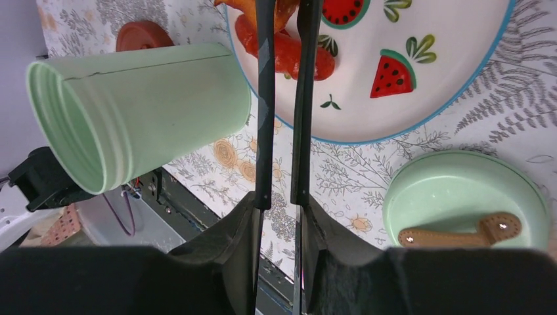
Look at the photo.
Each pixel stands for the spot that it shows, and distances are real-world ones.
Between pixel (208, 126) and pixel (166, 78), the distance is 5.8 centimeters.
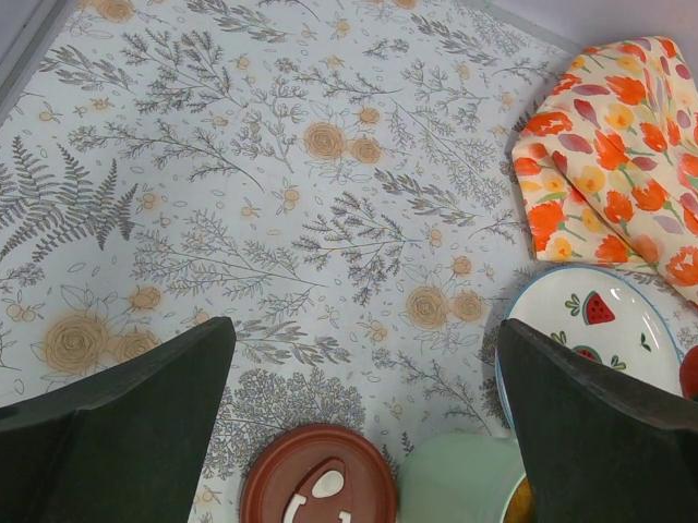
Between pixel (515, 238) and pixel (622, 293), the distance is 12.3 centimeters.
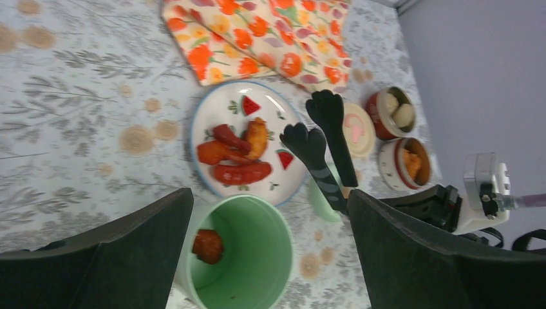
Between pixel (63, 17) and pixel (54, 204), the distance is 23.4 centimeters.
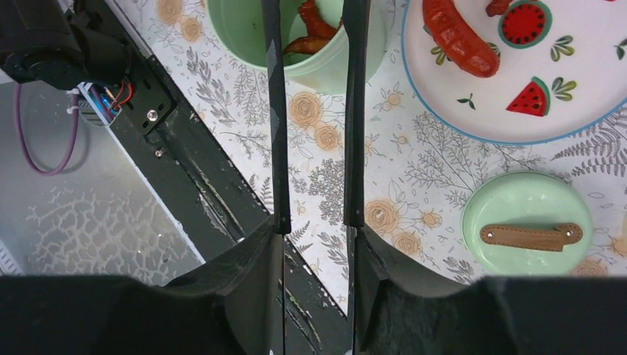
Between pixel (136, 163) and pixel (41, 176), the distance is 20.0 centimeters.
